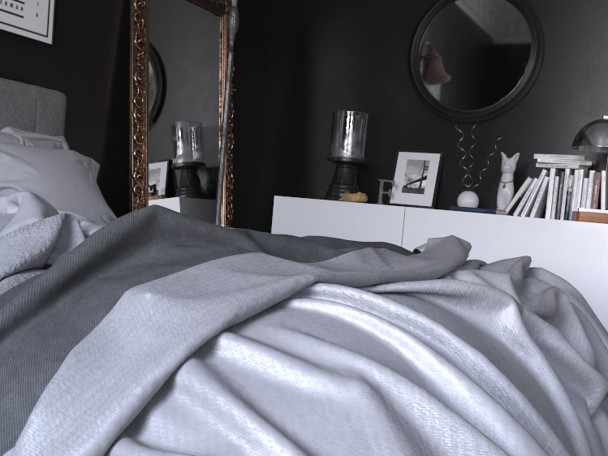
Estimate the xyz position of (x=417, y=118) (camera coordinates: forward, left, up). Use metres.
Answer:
(4.99, -0.79, 0.76)

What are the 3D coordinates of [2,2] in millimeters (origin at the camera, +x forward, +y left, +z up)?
(3443, 1393, 1046)

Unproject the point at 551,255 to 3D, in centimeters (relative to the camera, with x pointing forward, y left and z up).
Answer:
(391, -137, -15)

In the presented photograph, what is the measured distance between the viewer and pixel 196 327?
3.64 ft

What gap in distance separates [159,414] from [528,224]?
10.9 feet

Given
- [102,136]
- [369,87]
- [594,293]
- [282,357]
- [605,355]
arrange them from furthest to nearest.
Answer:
[369,87]
[102,136]
[594,293]
[605,355]
[282,357]

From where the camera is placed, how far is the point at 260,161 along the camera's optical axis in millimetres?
5584

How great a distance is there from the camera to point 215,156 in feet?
16.0

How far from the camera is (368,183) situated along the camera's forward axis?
516 centimetres

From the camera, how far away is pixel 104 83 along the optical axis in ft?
13.5

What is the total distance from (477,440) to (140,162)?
346 cm

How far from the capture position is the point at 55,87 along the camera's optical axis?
3811 mm

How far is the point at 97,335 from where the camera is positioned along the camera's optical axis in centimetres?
115

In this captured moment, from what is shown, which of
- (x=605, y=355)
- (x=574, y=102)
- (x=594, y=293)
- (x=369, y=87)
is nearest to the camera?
(x=605, y=355)

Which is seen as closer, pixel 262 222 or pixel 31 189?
pixel 31 189

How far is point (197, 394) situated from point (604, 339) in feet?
5.31

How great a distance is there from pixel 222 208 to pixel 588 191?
2.35 meters

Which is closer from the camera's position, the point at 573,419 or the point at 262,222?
the point at 573,419

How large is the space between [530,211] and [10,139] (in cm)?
291

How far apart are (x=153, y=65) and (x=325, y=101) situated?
1.45 meters

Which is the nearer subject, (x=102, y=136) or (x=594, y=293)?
(x=594, y=293)

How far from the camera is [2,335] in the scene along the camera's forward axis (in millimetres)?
1213

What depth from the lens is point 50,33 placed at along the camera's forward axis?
369cm
